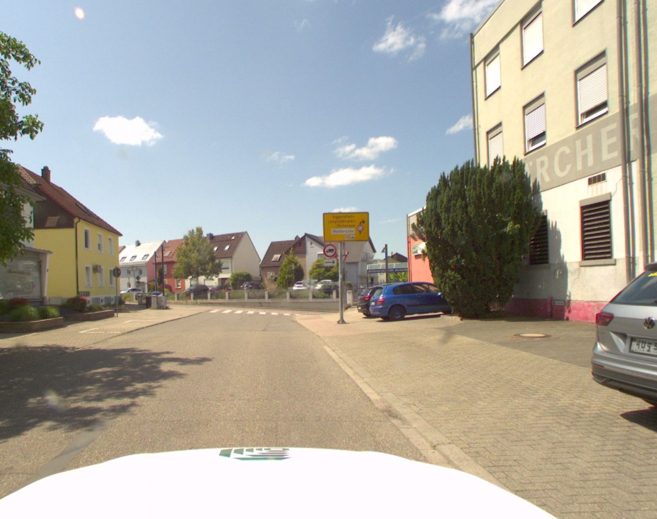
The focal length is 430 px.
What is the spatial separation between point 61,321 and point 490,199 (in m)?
17.4

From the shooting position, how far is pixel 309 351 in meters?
10.1

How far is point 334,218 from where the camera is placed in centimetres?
1915

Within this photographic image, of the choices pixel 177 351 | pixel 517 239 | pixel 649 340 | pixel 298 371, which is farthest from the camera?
pixel 517 239

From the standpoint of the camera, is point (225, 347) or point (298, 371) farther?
point (225, 347)

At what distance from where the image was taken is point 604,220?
43.2 ft

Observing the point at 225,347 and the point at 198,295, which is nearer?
the point at 225,347

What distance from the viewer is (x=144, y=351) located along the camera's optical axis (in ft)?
32.8

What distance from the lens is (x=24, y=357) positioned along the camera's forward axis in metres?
9.47

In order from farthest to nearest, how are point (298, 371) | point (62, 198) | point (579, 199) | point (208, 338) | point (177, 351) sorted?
1. point (62, 198)
2. point (579, 199)
3. point (208, 338)
4. point (177, 351)
5. point (298, 371)

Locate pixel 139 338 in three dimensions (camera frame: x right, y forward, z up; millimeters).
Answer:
(-6293, 13216, -2581)

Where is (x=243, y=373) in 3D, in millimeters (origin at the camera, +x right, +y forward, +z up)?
(-1513, 7238, -1959)

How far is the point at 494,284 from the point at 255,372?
415 inches

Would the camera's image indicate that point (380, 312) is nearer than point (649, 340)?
No

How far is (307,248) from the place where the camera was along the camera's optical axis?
68.3m

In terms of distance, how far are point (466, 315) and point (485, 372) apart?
8692 millimetres

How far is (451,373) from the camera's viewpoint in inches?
289

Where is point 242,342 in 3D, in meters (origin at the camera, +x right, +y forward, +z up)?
(-2.45, 11.62, -2.28)

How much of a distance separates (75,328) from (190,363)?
11238mm

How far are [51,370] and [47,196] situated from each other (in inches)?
1072

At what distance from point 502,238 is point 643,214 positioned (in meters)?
3.67

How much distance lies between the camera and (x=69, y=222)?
2969 centimetres

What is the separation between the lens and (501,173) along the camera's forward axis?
49.6 feet
